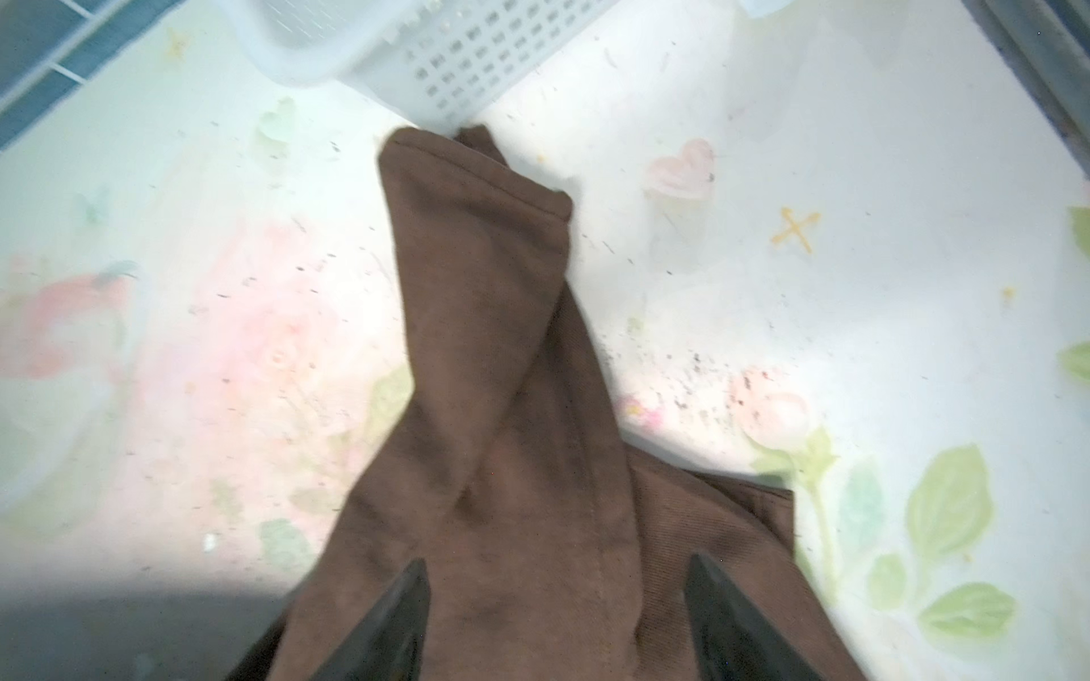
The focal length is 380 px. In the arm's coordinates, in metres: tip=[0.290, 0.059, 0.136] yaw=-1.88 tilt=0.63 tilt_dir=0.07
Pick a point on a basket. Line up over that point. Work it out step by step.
Basket: at (455, 59)
Where the gripper would land: (601, 478)
Error right in the picture ≈ -0.069 m
Error up in the picture ≈ 0.205 m
Picture right, in the arm's axes = (cos(yaw), sin(yaw)) = (cos(-1.88), sin(-1.88)) = (-0.304, -0.953)
Picture up, in the arm's axes = (-sin(yaw), cos(yaw)) = (0.953, -0.304)
Move = error right × picture right + error up × picture up = -0.069 × (-0.304, -0.953) + 0.205 × (0.953, -0.304) = (0.216, 0.003) m
Goal = tip + move = (0.290, 0.059) + (0.216, 0.003) = (0.506, 0.062) m
Distance to move = √(0.216² + 0.003²) = 0.216 m
Lined up to begin with (within 0.02 m)? 0.216 ≥ 0.02, so no
